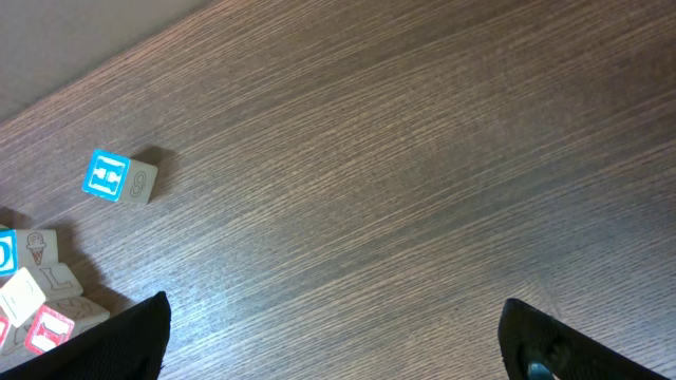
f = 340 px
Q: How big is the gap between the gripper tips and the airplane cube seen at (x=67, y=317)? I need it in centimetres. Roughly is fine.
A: The airplane cube seen at (x=67, y=317) is located 22 cm from the end effector's fingertips.
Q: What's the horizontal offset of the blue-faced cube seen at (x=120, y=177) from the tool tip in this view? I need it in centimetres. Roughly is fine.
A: For the fingers to line up with the blue-faced cube seen at (x=120, y=177), the hand should shift 14 cm left.
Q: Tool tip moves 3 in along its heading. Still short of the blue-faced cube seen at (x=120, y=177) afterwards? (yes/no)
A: yes
